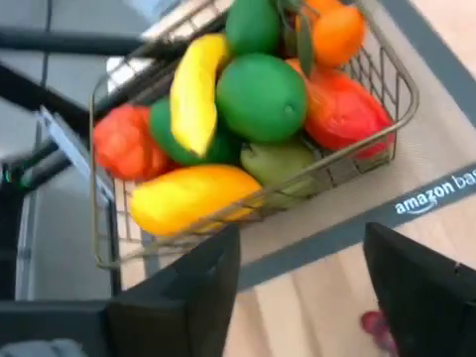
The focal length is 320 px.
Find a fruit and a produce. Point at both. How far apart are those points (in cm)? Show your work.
Fruit: pixel (262, 95), depth ≈ 22.4 cm
Produce: pixel (193, 109), depth ≈ 22.5 cm
Gap across the image ≈ 4.9 cm
Depth gap = 22.5 − 22.4 = 0.1 cm
Distance = √(gap across the image² + depth gap²) = √(4.9² + 0.1²) = 4.9 cm
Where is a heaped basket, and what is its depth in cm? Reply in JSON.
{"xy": [376, 68], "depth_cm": 33.7}
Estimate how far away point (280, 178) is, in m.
0.277
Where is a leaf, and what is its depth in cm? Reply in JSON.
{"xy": [303, 36], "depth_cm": 24.3}
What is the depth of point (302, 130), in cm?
29.0
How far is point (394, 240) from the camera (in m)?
0.088
